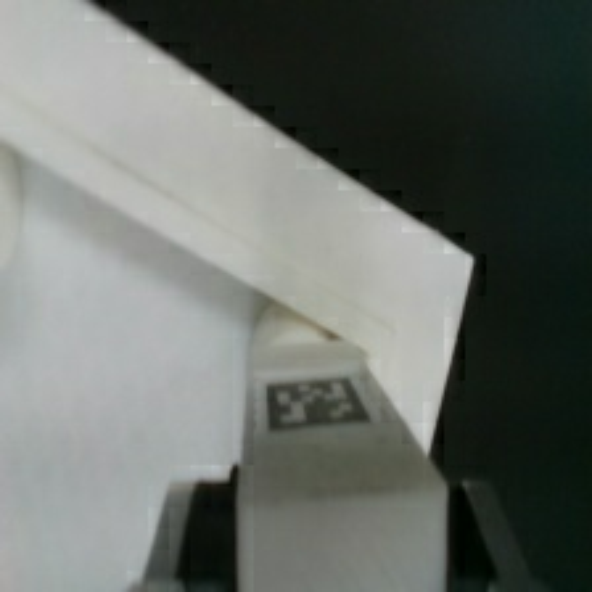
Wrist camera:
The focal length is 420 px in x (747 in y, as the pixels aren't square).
Between point x=46, y=445 and point x=212, y=225, the greater distance from the camera belongs to point x=46, y=445.
Comparing point x=487, y=310 with point x=236, y=48, the nearer to the camera is point x=236, y=48.
In camera coordinates, point x=196, y=326 has a depth of 6 inches.
Taking depth into account, point x=236, y=48 and point x=196, y=326 are 2 inches apart.
Measured from the camera, point x=490, y=77 is 6 inches away.
distance from point x=490, y=77 to point x=46, y=445 is roughly 7 inches
The estimated depth of point x=284, y=80 from the camera is 6 inches.
